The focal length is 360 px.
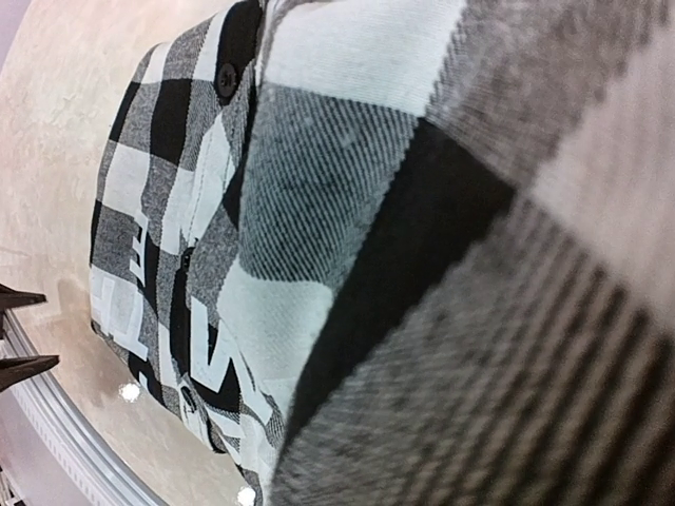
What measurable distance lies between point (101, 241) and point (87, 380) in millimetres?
167

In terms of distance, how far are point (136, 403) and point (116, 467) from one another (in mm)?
103

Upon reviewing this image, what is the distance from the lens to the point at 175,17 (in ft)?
0.678

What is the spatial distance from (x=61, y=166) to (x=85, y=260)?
99 mm

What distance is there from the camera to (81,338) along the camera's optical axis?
9.93 inches

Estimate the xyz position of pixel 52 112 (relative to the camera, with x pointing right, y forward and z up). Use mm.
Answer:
(-290, 264, 141)

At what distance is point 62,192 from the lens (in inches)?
10.00

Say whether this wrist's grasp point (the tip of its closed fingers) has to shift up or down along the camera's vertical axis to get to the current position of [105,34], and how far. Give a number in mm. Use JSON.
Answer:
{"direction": "up", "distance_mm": 249}

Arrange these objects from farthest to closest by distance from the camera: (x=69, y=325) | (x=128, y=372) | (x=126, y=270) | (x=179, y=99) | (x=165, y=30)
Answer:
1. (x=69, y=325)
2. (x=128, y=372)
3. (x=165, y=30)
4. (x=126, y=270)
5. (x=179, y=99)

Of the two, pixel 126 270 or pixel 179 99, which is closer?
pixel 179 99

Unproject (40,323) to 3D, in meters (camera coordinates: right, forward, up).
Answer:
(-0.311, 0.280, -0.074)

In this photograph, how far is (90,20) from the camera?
0.807 feet

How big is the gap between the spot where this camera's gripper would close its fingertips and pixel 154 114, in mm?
165

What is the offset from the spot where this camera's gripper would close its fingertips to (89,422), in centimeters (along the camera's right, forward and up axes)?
(-24.1, 16.7, -11.1)

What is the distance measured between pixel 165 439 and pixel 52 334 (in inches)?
6.75

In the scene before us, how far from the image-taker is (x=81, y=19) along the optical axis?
25.2cm

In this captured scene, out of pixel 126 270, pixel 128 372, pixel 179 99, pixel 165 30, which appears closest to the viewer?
pixel 179 99

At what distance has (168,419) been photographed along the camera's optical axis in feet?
0.723

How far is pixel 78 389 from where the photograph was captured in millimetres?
261

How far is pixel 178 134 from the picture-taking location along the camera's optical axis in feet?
0.478

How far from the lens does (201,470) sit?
8.44 inches

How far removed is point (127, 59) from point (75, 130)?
0.083 metres

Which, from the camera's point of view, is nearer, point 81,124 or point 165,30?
point 165,30

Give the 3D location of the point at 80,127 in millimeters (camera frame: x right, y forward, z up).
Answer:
(-225, 244, 109)

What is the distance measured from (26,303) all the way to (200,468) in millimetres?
164
